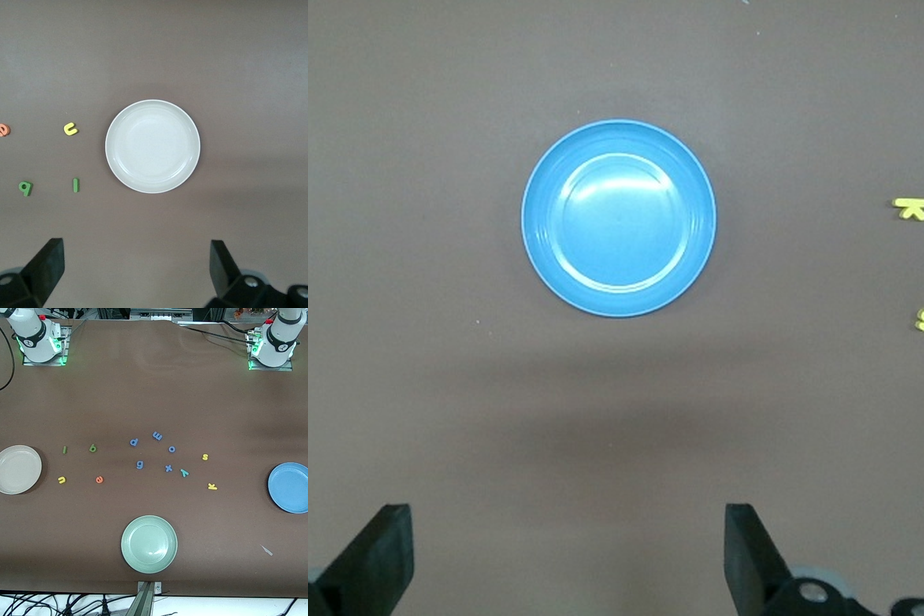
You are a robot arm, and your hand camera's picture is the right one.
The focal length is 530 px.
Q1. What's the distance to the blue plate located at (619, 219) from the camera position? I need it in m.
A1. Roughly 0.555 m

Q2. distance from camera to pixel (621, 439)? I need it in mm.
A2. Roughly 596 mm

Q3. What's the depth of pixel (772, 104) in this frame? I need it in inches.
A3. Roughly 21.6 in

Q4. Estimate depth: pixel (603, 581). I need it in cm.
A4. Roughly 61.9 cm

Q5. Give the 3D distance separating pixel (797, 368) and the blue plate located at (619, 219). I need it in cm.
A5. Roughly 25.4 cm

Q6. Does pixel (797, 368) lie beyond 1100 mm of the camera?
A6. No

